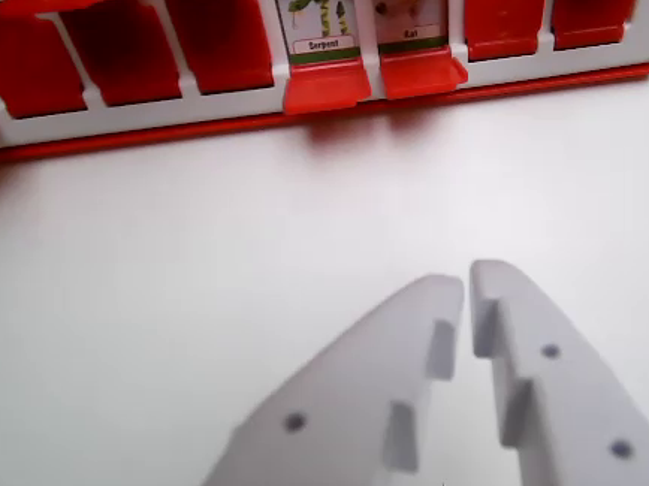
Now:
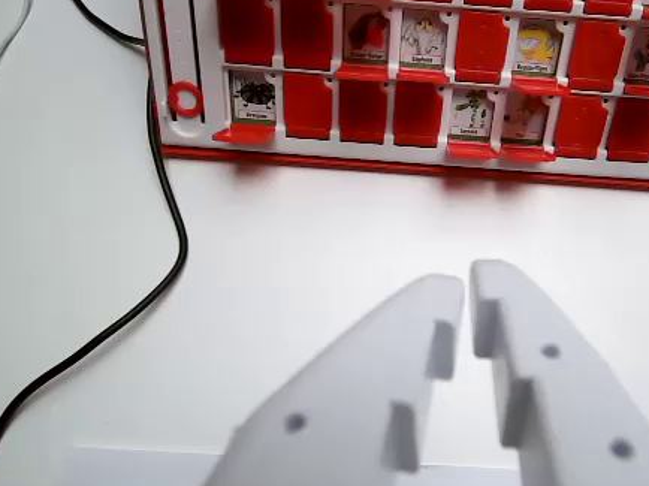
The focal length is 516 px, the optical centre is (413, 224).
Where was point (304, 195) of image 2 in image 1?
[85, 203]
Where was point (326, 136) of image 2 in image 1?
[81, 104]
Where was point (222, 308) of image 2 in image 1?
[0, 419]
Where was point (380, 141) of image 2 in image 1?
[176, 93]
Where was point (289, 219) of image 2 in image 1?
[69, 250]
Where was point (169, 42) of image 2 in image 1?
out of view
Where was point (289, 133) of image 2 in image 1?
[16, 112]
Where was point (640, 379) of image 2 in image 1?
[635, 383]
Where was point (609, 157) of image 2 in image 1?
[558, 45]
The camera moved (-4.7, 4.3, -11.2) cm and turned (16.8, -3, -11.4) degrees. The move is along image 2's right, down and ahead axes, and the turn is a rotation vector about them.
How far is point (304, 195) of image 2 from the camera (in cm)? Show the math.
Match in image 1: (85, 203)
Lens distortion: small
Without the rotation = (85, 203) rotated by (-16.8, 3, 11.4) degrees = (113, 292)
Parallax in x = 113 - 304 = -191 px
Pixels from centre = 113 - 413 = -300 px
Depth = (focal length * move right - pixels from centre * move ahead) / parallax = (516 * (-4.7) - (-300) * (-11.2)) / (-191) = (-2425.2 - 3360) / (-191) = -5785.2 / (-191) = 30.3 cm
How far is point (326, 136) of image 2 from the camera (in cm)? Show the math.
Match in image 1: (81, 104)
Lens distortion: small
Without the rotation = (81, 104) rotated by (-16.8, 3, 11.4) degrees = (144, 202)
Parallax in x = 144 - 326 = -182 px
Pixels from centre = 144 - 413 = -269 px
Depth = (focal length * move right - pixels from centre * move ahead) / parallax = (516 * (-4.7) - (-269) * (-11.2)) / (-182) = (-2425.2 - 3012.8) / (-182) = -5438 / (-182) = 29.9 cm
